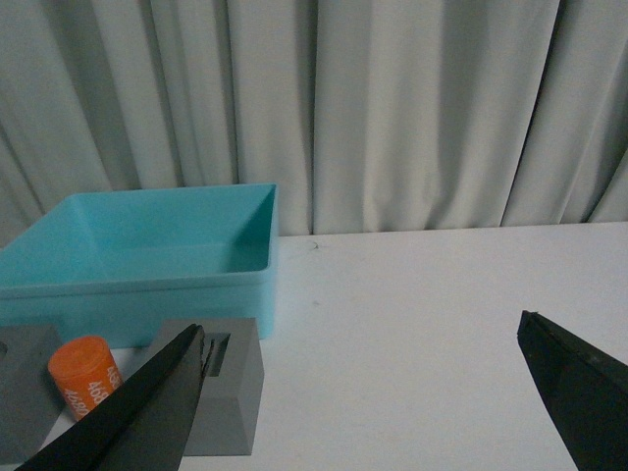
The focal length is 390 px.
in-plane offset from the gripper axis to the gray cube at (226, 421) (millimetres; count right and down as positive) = -79, 211
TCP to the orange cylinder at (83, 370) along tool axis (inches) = 5.9
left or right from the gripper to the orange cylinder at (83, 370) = left
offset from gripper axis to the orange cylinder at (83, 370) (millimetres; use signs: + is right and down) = -202, 188
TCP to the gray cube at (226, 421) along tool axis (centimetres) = 12.0
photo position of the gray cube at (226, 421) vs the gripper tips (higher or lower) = lower
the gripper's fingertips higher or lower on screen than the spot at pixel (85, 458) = higher
